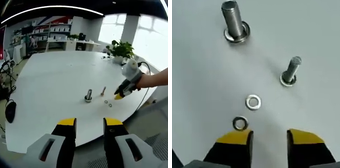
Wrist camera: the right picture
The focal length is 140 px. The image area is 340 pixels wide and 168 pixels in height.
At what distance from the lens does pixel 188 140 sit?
16.2 centimetres

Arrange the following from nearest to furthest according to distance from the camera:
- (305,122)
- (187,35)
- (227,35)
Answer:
(305,122) < (227,35) < (187,35)

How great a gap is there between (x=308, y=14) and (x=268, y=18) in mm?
71

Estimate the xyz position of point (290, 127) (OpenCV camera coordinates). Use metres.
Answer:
(0.040, 0.053, 0.159)

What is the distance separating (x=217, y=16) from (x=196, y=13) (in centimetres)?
4.7

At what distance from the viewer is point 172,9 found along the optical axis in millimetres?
232

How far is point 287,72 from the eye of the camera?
14.9 centimetres

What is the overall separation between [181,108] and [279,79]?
0.14 meters

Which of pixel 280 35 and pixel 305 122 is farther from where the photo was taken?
pixel 280 35

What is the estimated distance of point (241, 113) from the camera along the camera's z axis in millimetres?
168

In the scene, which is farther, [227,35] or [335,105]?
[227,35]

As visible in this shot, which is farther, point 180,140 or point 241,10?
point 241,10

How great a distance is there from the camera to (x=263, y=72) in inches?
7.08

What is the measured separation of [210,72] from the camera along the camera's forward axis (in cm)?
18.5

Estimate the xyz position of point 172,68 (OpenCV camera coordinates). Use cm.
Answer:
(-13.3, -2.1, 19.1)

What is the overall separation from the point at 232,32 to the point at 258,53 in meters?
0.05

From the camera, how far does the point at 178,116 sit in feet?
0.56

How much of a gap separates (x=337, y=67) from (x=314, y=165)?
154 millimetres

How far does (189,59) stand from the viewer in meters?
0.19

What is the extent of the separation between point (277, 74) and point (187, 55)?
139 millimetres

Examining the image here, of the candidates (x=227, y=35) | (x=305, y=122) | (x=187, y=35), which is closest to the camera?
(x=305, y=122)

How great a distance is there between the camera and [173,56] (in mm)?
197

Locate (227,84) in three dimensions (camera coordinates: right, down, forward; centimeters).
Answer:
(-3.8, 0.0, 17.9)
